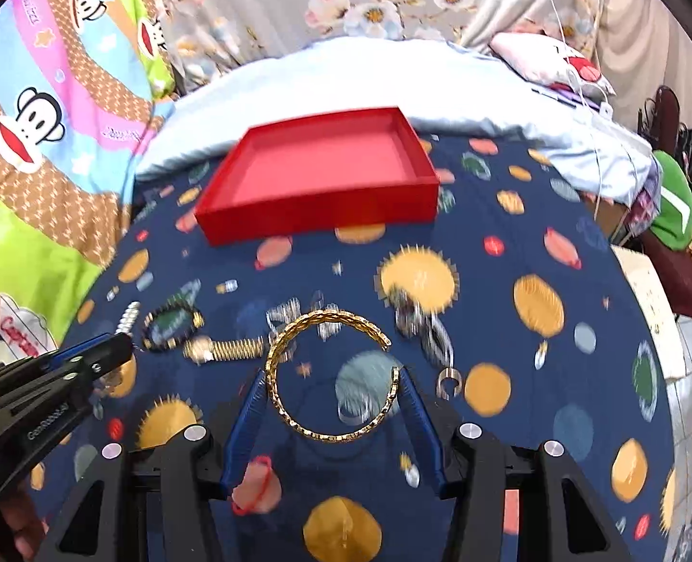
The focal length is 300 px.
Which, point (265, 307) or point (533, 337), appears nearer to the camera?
point (533, 337)

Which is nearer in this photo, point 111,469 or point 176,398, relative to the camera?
point 111,469

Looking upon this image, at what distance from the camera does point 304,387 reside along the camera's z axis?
196 millimetres

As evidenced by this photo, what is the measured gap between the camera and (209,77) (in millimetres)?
955

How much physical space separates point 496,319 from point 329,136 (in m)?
0.372

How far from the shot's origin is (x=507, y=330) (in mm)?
202

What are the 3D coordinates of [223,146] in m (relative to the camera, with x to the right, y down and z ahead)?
(-0.207, -0.235, 0.446)

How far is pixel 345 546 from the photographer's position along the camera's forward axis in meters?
0.122

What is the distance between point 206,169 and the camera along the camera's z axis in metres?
0.458

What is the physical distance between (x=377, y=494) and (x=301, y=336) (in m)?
0.128

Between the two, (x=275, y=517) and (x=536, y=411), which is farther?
(x=536, y=411)

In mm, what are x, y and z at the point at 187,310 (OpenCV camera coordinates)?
(-150, 26, 253)

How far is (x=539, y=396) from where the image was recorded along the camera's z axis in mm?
166

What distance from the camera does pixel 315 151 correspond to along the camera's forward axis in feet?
1.372

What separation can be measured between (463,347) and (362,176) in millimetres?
244

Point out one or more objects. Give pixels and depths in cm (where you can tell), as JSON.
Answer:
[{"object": "silver watch", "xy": [423, 324], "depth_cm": 20.5}, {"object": "small ring", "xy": [449, 384]}, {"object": "gold braided bangle", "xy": [331, 377]}]

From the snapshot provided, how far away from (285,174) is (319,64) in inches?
28.48

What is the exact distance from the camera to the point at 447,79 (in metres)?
0.593
